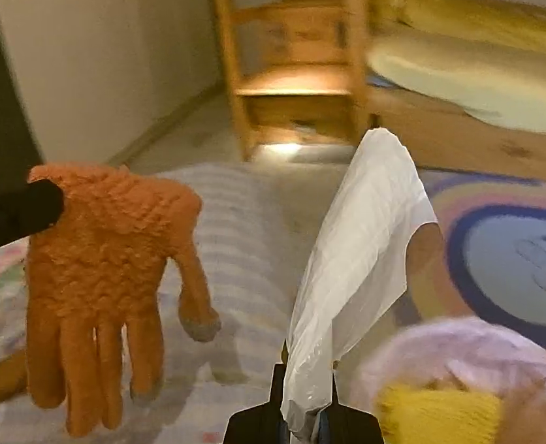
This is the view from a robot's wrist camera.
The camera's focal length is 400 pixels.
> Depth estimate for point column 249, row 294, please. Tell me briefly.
Approximately 0.35m.
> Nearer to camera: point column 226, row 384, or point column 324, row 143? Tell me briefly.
Going with point column 226, row 384.
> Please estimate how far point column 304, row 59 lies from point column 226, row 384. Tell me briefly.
I get 1.58m.
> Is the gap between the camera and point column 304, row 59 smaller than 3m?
Yes
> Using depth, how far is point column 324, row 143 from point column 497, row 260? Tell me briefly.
Approximately 0.85m.
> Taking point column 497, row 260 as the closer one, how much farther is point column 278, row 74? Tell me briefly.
Close to 0.64m.
